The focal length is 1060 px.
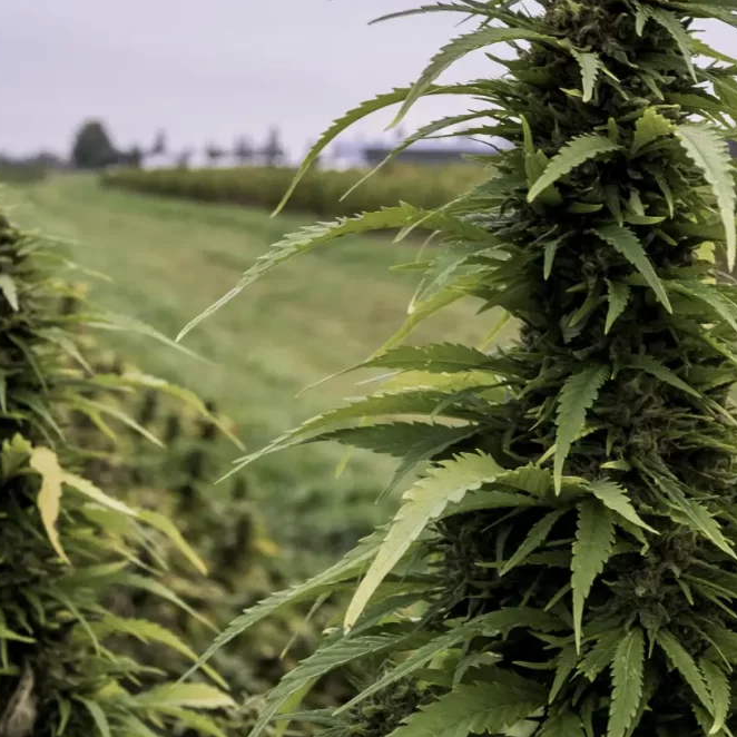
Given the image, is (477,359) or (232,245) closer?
(477,359)

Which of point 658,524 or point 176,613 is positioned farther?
point 176,613

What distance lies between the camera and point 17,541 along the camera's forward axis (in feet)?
9.04

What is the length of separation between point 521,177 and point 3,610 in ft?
6.06

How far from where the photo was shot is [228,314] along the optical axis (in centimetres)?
1685

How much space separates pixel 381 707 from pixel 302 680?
13 cm

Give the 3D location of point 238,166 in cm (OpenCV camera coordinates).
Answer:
(-534, -834, 4354)

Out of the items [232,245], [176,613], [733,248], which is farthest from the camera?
[232,245]

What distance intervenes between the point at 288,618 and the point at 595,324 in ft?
16.3

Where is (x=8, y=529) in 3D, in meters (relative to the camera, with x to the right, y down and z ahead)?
(-0.92, 0.41, 2.74)

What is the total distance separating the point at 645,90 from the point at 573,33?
14cm

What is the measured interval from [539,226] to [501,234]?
0.06m

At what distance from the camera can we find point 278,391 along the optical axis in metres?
11.6

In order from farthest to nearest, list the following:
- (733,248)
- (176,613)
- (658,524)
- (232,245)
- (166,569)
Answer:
1. (232,245)
2. (176,613)
3. (166,569)
4. (658,524)
5. (733,248)

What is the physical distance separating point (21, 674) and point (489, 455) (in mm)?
1701

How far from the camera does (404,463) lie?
159 cm

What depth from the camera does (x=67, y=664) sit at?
111 inches

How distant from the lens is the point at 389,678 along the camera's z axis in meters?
1.42

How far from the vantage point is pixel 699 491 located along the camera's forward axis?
158 cm

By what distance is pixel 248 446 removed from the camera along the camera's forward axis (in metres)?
8.55

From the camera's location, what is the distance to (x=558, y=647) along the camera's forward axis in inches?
62.6

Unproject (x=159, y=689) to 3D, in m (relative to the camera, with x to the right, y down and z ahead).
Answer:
(-0.58, 0.89, 2.98)

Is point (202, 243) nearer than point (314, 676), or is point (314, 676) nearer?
point (314, 676)
